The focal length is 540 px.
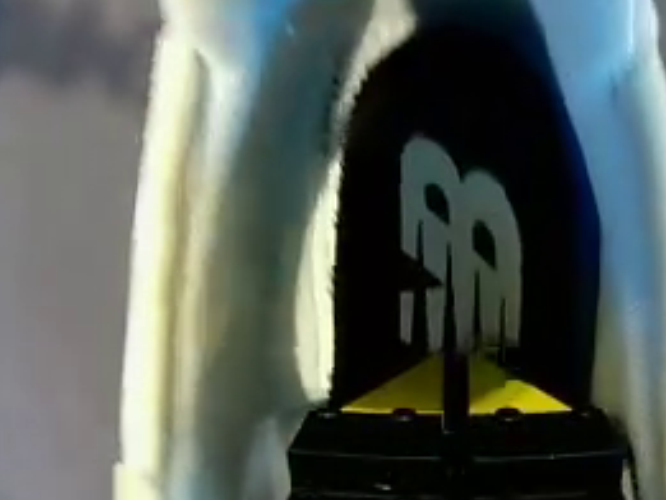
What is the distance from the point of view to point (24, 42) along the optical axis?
0.170m

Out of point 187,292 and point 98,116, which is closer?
point 187,292

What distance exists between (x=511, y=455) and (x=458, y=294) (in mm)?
56

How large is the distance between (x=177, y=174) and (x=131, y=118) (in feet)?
0.353

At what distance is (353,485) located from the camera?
0.076m

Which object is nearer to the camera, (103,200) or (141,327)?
(141,327)

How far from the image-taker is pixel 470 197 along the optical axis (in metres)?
0.118

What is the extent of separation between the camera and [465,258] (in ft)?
0.402

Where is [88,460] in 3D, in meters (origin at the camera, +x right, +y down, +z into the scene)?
(-0.094, 0.080, 0.175)

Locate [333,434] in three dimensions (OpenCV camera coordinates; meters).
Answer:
(-0.001, 0.029, 0.082)

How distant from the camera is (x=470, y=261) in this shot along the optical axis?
12.2cm

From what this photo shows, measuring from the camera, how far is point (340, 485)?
0.077 m

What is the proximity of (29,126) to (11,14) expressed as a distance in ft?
0.161

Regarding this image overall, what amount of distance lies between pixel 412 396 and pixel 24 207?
0.502 feet

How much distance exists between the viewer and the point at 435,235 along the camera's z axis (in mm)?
123

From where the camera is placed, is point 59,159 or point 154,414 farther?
point 59,159

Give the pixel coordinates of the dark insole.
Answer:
(429, 223)

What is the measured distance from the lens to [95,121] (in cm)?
16.4
